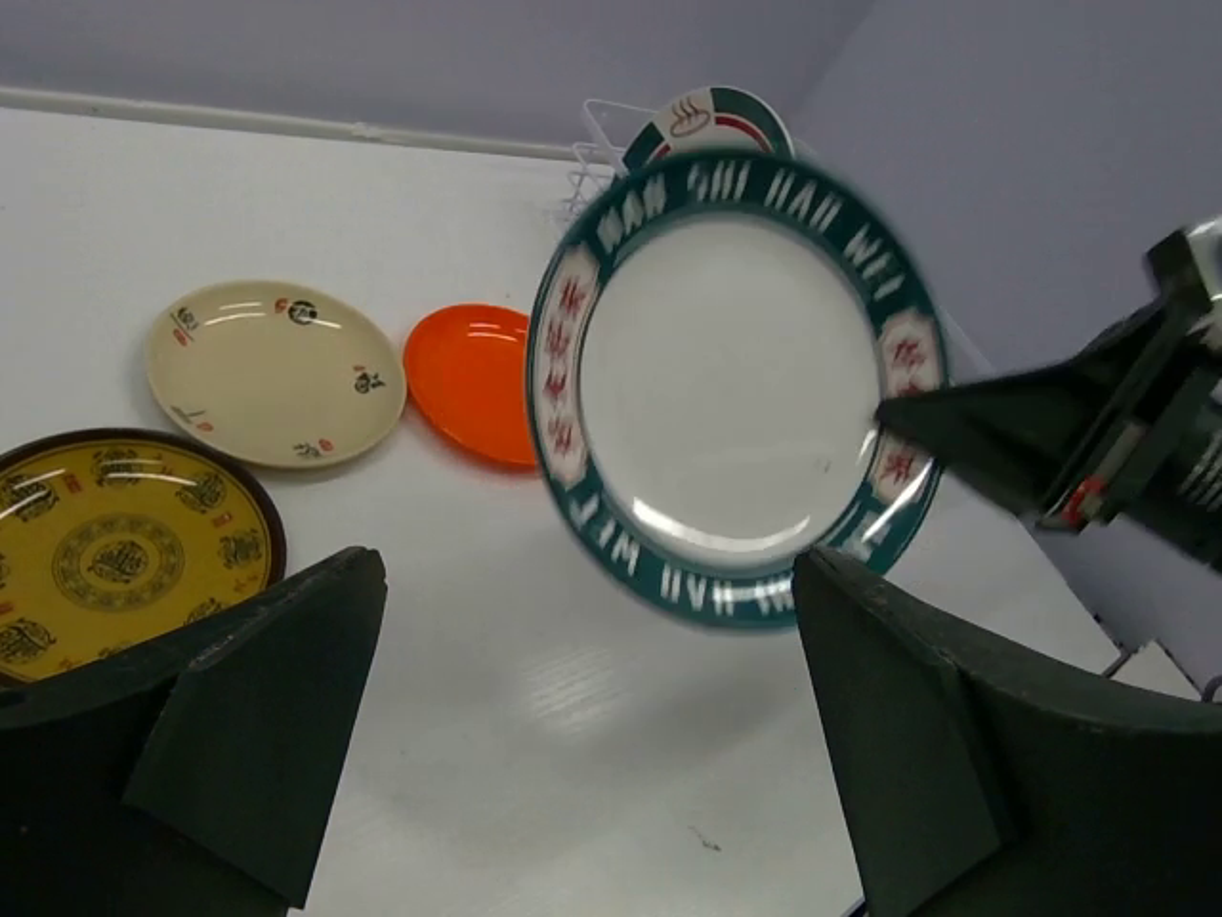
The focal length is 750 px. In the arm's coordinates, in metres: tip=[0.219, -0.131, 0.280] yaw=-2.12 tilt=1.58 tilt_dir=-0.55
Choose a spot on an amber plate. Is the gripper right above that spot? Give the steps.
Amber plate: pixel (115, 564)
Where the gripper would land: (349, 849)
Gap right in the picture ≈ -0.140 m
Gap up in the picture ≈ 0.116 m
Picture right, in the arm's axes = (cos(yaw), sin(yaw)) = (cos(-2.12), sin(-2.12)) = (-0.522, -0.853)
Picture up, in the arm's axes = (-sin(yaw), cos(yaw)) = (0.853, -0.522)
Move = gap right × picture right + gap up × picture up = -0.140 × (-0.522, -0.853) + 0.116 × (0.853, -0.522) = (0.172, 0.059) m
Target = tip + move = (0.219, -0.131) + (0.172, 0.059) = (0.391, -0.072) m
Length of the move = √(0.172² + 0.059²) = 0.182 m
Lined up (within 0.02 m)? 0.182 ≥ 0.02, so no
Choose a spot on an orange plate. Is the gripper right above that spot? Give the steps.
Orange plate: pixel (468, 383)
Where the gripper would land: (349, 849)
Gap right in the picture ≈ 0.019 m
Gap up in the picture ≈ 0.312 m
Picture right, in the arm's axes = (cos(yaw), sin(yaw)) = (cos(-2.12), sin(-2.12)) = (-0.522, -0.853)
Picture up, in the arm's axes = (-sin(yaw), cos(yaw)) = (0.853, -0.522)
Move = gap right × picture right + gap up × picture up = 0.019 × (-0.522, -0.853) + 0.312 × (0.853, -0.522) = (0.256, -0.179) m
Target = tip + move = (0.219, -0.131) + (0.256, -0.179) = (0.475, -0.310) m
Length of the move = √(0.256² + (-0.179)²) = 0.312 m
Lined up (within 0.02 m)? 0.312 ≥ 0.02, so no
